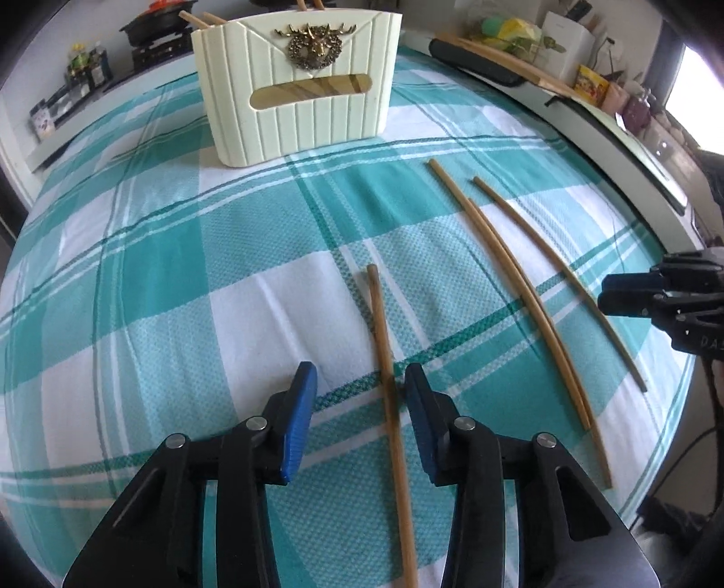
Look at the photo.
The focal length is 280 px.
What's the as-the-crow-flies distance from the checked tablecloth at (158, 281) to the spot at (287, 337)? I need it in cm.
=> Roughly 9.7cm.
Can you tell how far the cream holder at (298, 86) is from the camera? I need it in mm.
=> Roughly 159mm from the viewpoint.
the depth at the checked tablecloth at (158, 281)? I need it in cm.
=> It's 14.4cm away.
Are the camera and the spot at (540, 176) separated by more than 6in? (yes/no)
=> Yes.
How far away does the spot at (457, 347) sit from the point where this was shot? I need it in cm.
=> Roughly 13.9cm from the viewpoint.
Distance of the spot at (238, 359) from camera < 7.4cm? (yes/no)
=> No.
